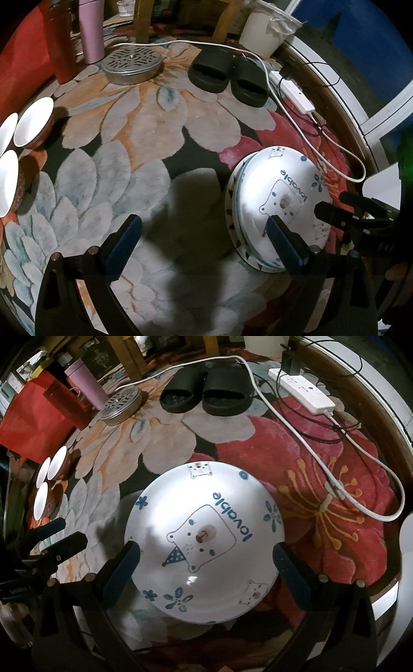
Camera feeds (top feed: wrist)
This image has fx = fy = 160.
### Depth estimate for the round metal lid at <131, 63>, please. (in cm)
24.6 centimeters

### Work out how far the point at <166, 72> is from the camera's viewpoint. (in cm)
30.8 centimeters

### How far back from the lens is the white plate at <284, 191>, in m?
0.232 meters

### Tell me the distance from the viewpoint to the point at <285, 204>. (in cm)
22.5 centimeters

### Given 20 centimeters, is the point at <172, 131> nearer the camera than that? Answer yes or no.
No

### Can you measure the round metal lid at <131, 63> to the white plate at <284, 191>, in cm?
37.8 centimeters

